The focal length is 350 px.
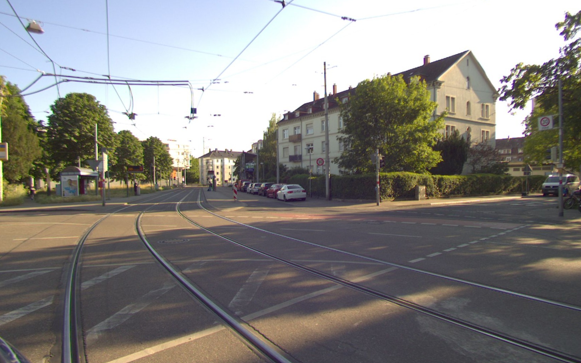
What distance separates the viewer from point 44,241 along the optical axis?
9.40 metres

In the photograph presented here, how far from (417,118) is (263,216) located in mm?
18499

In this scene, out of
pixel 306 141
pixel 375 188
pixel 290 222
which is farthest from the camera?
pixel 306 141

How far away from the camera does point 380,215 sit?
636 inches

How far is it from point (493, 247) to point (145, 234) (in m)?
9.18

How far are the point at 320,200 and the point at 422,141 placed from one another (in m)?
9.50

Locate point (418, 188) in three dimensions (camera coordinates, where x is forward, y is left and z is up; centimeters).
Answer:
(2586, -950, -53)

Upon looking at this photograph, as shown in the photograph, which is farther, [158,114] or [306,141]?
[306,141]

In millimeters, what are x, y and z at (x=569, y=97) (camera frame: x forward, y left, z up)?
(17788, -14225, 4164)

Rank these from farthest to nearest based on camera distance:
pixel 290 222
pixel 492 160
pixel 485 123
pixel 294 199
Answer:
pixel 485 123 > pixel 492 160 > pixel 294 199 > pixel 290 222

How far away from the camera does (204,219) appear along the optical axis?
14845 mm

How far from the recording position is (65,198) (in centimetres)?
3175

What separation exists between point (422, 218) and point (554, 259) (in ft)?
26.0

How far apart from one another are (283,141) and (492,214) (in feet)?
181

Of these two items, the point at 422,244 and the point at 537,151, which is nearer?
the point at 422,244

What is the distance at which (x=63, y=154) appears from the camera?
46.4 m

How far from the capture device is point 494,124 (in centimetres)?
4974

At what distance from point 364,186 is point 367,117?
375 inches

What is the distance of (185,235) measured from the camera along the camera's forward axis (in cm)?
1008

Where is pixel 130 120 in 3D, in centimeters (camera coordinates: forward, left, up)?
(2059, 927, 344)

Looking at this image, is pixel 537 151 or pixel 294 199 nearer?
pixel 294 199

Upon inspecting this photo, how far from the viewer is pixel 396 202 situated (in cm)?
2489

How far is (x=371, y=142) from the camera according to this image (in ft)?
94.7
